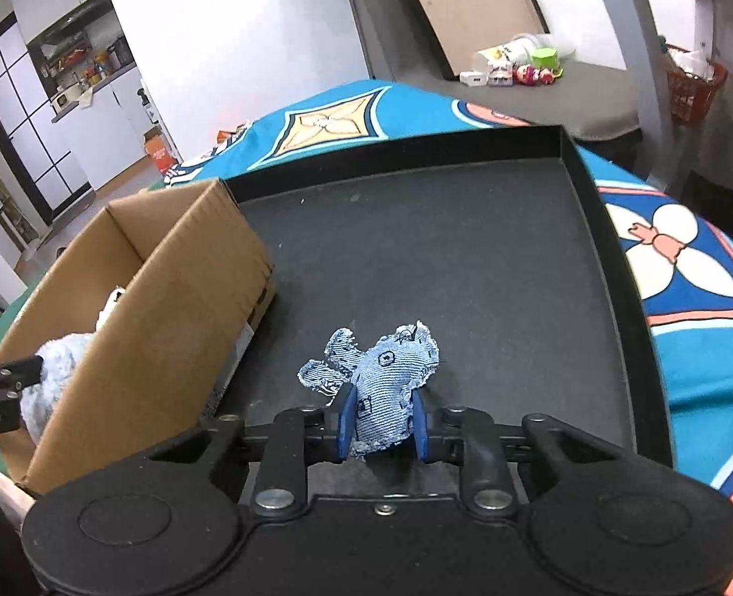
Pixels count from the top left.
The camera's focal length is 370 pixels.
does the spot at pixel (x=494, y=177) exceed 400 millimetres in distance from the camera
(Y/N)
N
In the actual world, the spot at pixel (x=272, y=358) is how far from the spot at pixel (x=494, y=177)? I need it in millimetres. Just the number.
218
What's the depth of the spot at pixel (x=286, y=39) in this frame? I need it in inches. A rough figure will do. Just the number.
48
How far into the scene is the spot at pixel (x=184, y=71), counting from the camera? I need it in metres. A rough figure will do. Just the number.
1.10
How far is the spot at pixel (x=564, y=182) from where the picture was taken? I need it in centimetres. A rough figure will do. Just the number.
25
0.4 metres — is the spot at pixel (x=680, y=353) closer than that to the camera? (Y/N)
Y
